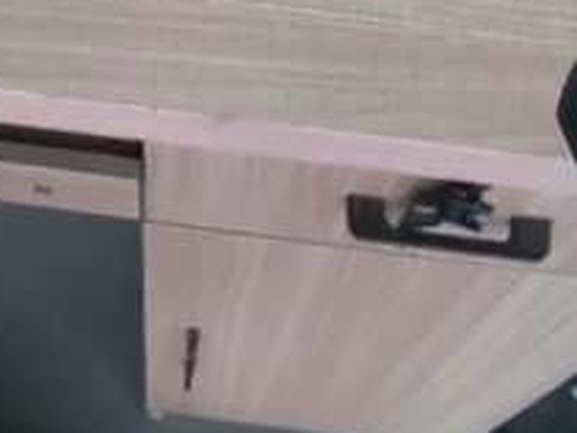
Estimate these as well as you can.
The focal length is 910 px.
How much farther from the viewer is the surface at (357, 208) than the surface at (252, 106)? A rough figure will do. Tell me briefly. 0.08 m.
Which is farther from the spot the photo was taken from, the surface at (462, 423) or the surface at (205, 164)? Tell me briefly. The surface at (462, 423) lies farther out.
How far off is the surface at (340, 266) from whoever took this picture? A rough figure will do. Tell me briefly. 0.58 m.
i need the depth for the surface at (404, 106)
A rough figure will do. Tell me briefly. Maybe 0.42 m.
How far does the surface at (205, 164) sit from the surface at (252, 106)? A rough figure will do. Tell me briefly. Somewhere around 0.07 m.
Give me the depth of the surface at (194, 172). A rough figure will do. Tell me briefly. About 0.48 m.
